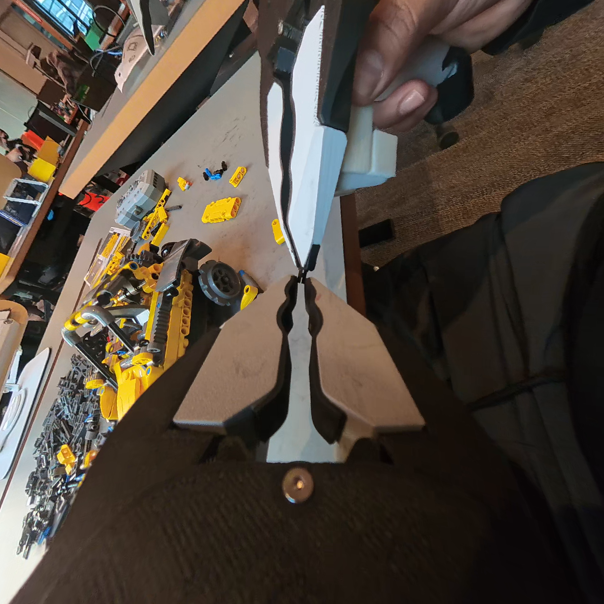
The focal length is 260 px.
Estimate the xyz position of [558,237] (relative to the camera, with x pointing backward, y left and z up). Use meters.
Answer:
(-0.187, -0.183, 0.046)

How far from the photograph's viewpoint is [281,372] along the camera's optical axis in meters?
0.078

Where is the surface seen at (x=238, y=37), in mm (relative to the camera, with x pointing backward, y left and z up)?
(-455, 112, 461)

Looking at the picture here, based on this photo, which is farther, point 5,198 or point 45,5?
point 45,5

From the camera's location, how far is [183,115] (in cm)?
54.7

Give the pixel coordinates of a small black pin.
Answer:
(302, 274)

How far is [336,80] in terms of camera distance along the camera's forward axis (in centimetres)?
10.0

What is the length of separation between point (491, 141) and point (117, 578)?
117.3 cm

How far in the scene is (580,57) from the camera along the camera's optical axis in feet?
2.552

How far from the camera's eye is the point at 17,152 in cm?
198.2

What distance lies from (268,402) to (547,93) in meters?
1.240

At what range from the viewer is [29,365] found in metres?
0.554

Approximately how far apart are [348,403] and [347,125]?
0.363ft

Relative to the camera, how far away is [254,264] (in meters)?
0.230

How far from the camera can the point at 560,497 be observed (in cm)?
14.7

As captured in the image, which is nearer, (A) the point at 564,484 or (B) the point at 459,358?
(A) the point at 564,484

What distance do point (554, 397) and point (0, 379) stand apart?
687mm

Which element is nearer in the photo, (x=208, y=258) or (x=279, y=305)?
(x=279, y=305)
